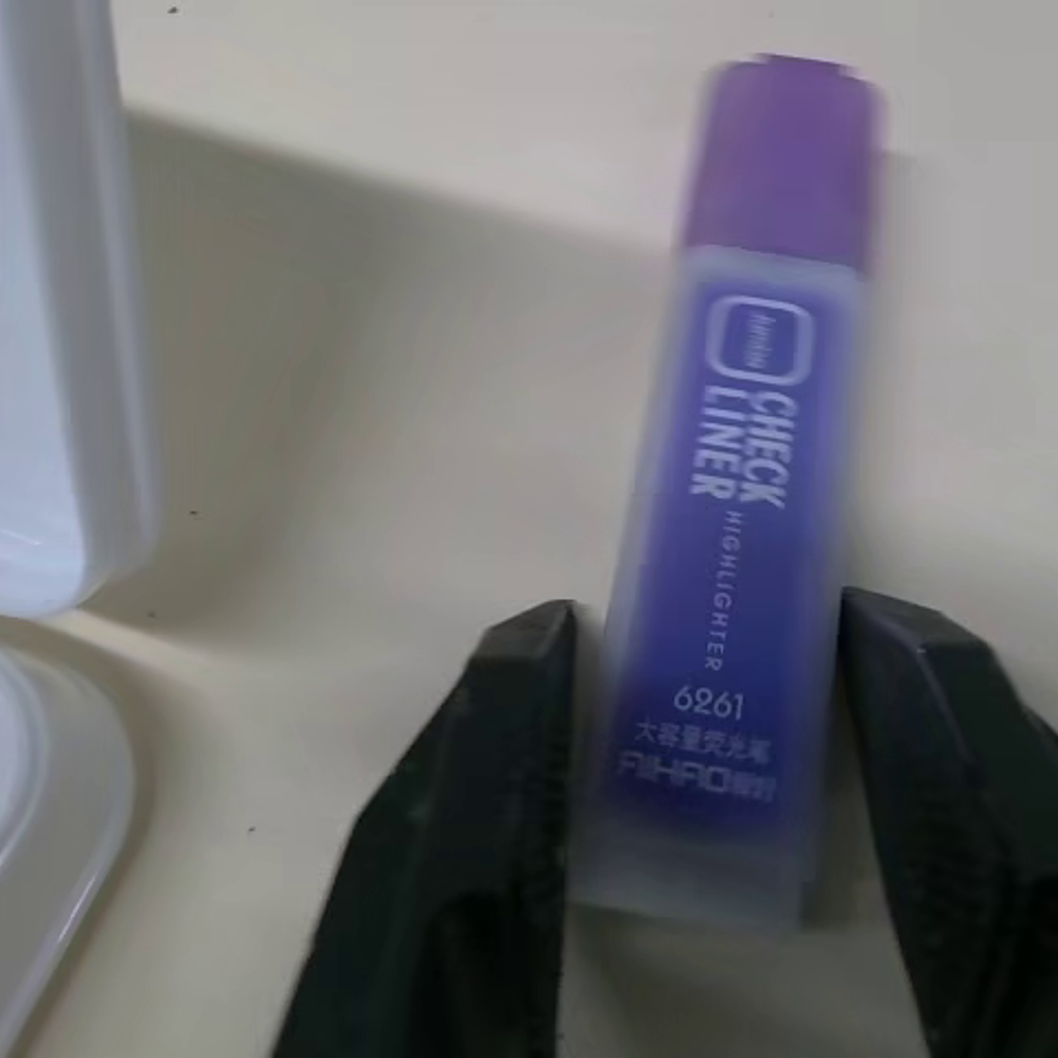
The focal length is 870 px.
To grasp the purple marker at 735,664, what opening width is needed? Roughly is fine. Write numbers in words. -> Two centimetres
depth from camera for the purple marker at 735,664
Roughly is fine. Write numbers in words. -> Nine centimetres
